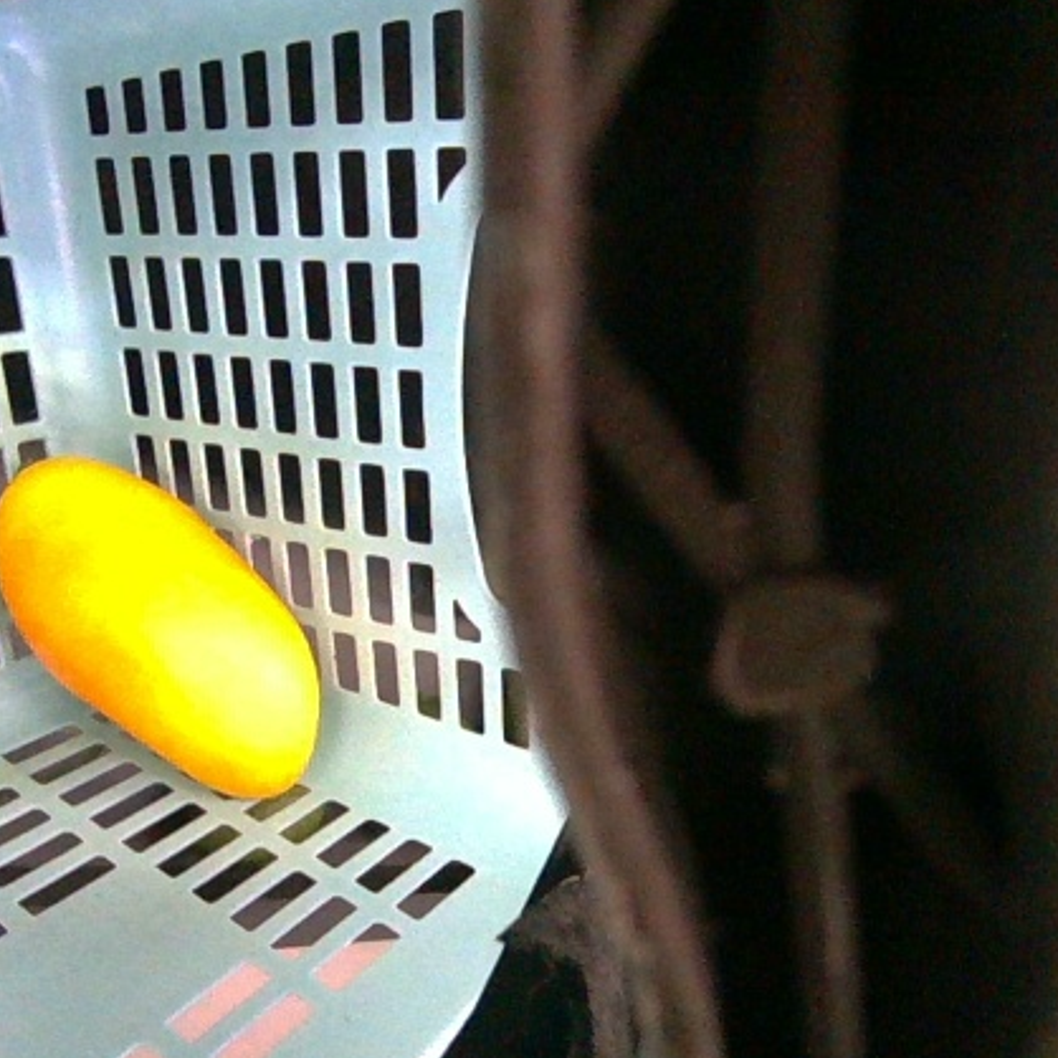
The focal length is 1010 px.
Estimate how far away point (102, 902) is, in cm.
26.3
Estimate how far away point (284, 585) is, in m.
0.31
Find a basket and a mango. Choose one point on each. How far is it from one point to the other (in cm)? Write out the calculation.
Basket: pixel (264, 264), depth ≈ 28.0 cm
Mango: pixel (155, 626), depth ≈ 27.3 cm
Gap in the image plane ≈ 10.4 cm
Depth gap = 28.0 - 27.3 = 0.7 cm
Straight-line distance = sqrt(gap in the image plane^2 + depth gap^2) = sqrt(10.4^2 + 0.7^2) = 10.4 cm
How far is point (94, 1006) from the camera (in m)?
0.23
